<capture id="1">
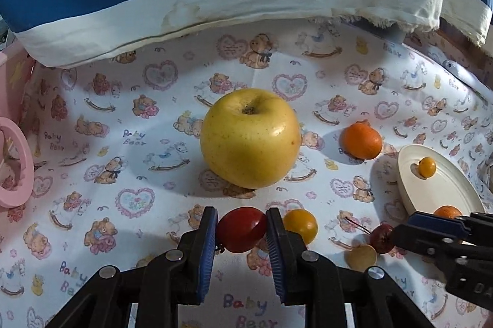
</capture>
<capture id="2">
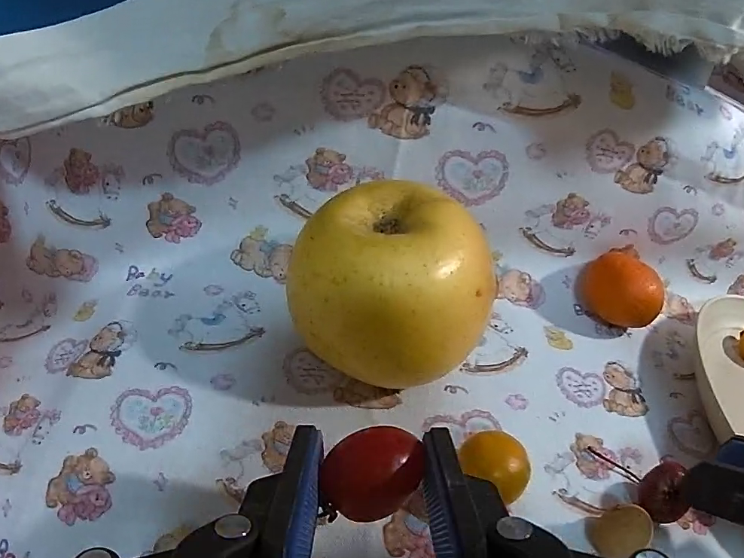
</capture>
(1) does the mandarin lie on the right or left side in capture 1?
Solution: Right.
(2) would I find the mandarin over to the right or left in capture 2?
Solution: Right.
